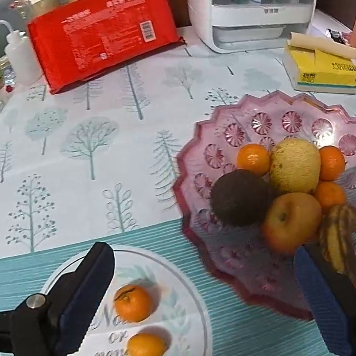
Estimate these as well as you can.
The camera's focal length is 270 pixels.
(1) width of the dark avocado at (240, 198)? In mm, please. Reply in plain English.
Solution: About 60 millimeters, judging by the image.
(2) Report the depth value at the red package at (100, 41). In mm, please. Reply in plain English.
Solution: It's roughly 442 millimeters from the lens.
